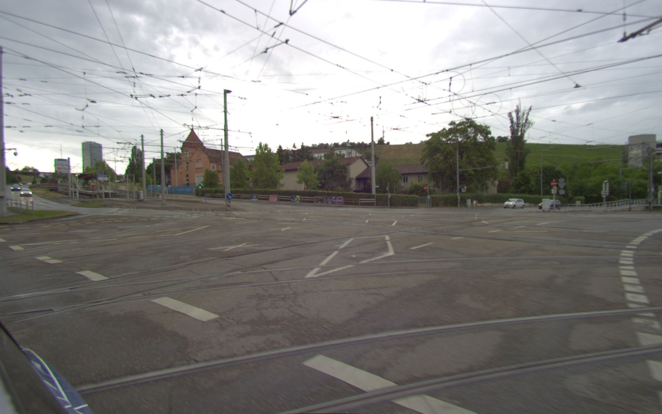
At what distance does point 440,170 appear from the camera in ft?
226

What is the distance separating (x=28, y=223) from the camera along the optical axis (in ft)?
28.4

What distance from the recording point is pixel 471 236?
860 cm

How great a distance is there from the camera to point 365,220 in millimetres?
12793

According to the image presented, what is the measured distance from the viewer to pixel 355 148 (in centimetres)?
7498

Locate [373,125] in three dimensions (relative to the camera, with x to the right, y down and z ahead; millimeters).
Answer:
(6727, -11141, 48919)

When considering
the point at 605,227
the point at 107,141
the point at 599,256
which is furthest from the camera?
the point at 107,141

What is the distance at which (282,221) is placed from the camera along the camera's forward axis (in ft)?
35.8

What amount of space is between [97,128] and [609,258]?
2057 inches

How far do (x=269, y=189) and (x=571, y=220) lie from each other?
4117cm

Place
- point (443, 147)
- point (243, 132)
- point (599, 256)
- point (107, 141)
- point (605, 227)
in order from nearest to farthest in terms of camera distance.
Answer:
point (599, 256), point (605, 227), point (243, 132), point (107, 141), point (443, 147)

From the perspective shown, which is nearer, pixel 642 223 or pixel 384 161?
pixel 642 223

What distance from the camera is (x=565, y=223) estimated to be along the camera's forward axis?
45.8ft

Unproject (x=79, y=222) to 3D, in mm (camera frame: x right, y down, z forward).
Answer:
(-6526, 437, 9101)

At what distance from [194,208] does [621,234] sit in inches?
620

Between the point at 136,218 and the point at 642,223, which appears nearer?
the point at 136,218

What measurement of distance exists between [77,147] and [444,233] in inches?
2786

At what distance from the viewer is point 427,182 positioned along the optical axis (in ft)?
162

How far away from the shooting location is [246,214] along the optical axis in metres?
13.7

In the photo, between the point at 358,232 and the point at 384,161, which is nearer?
the point at 358,232

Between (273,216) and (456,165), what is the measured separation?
55.8 metres

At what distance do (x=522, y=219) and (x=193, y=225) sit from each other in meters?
13.6

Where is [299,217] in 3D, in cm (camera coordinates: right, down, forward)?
(-98, 43, 1293)
